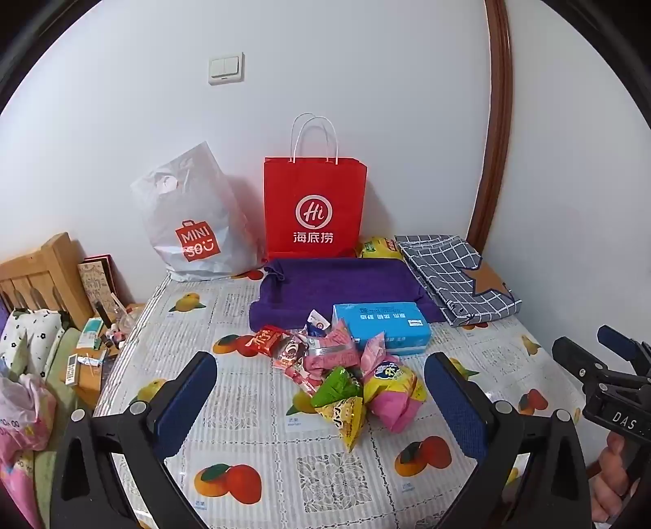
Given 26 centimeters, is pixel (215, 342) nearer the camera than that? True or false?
False

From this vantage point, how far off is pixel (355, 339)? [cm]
Approximately 36.2 centimeters

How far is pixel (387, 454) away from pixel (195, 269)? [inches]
Approximately 21.4 inches

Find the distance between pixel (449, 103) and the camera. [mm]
Approximately 510 millimeters

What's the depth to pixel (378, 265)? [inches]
Approximately 24.8 inches

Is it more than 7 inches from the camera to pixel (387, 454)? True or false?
True

